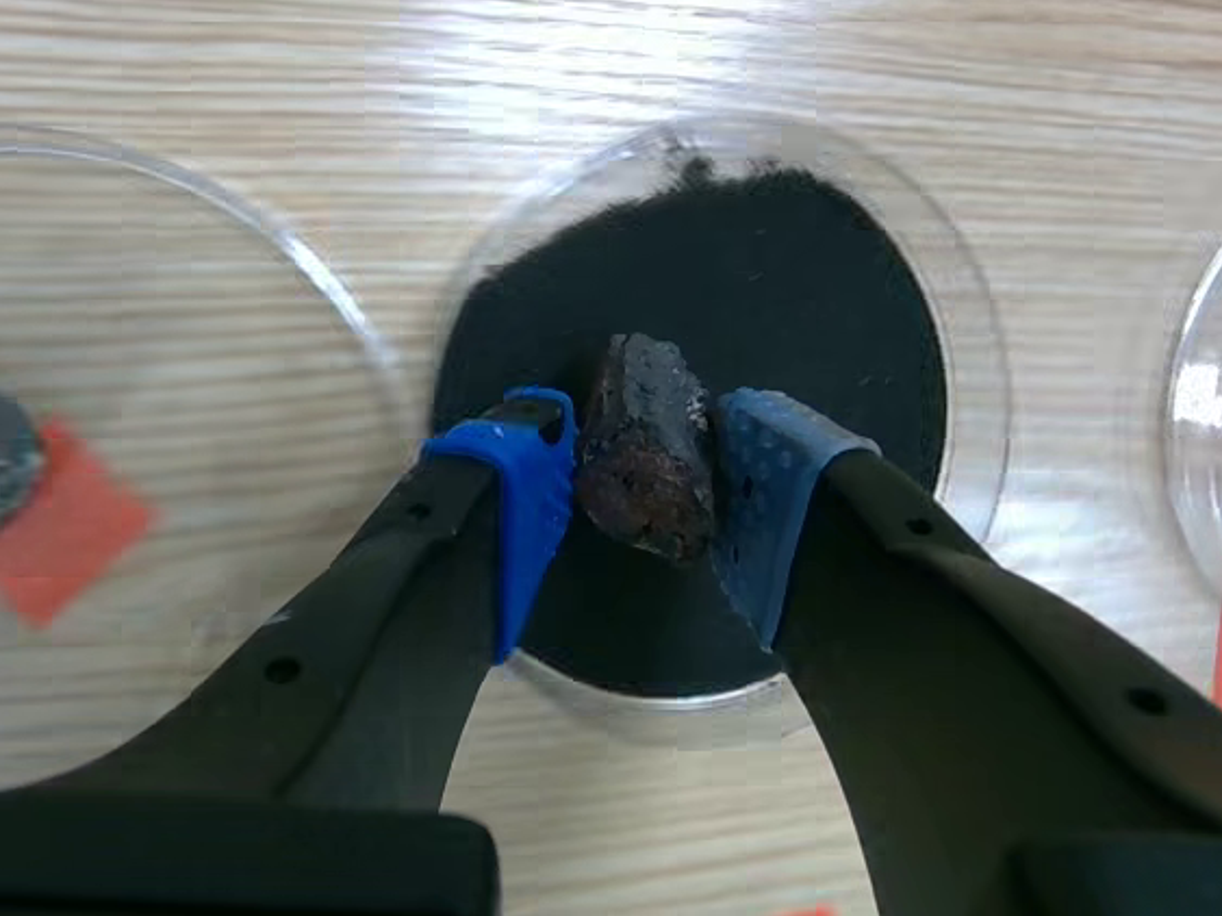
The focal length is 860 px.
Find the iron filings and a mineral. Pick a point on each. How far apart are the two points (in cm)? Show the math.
Iron filings: at (799, 294), depth ≈ 14.2 cm
Mineral: at (645, 454), depth ≈ 13.7 cm
Offset across the image ≈ 3.7 cm
Depth offset = 14.2 - 13.7 = 0.5 cm
Straight-line distance = sqrt(offset across the image^2 + depth offset^2) = sqrt(3.7^2 + 0.5^2) = 3.7 cm
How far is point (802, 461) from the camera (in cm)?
12.0
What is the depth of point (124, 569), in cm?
11.8
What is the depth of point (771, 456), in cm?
12.8
